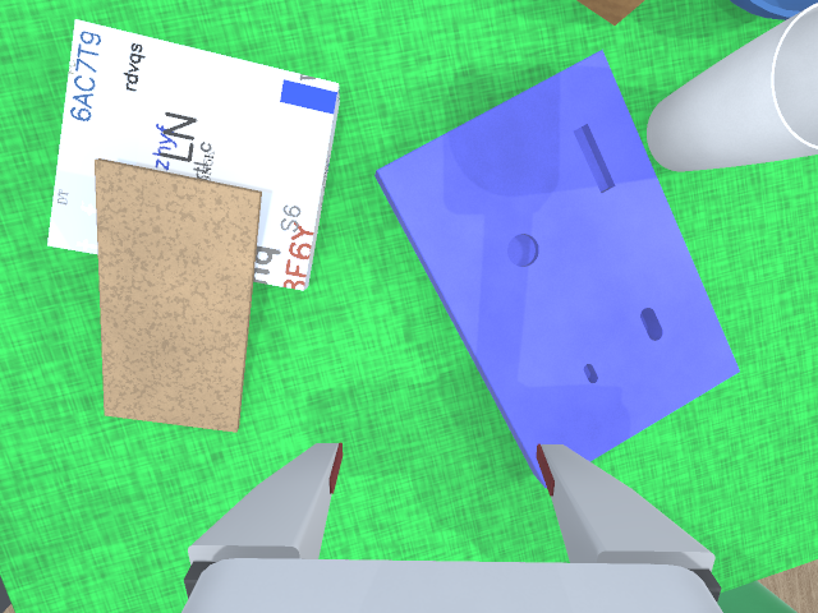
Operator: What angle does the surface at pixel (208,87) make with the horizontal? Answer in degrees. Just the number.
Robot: 0
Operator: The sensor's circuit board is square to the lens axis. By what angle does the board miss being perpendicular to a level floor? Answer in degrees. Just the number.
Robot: 80
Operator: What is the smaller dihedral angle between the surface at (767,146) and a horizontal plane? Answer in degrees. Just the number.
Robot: 87
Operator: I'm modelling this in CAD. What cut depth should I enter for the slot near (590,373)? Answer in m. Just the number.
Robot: 0.007
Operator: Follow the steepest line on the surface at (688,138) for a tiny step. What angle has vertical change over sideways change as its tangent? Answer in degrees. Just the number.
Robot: 85
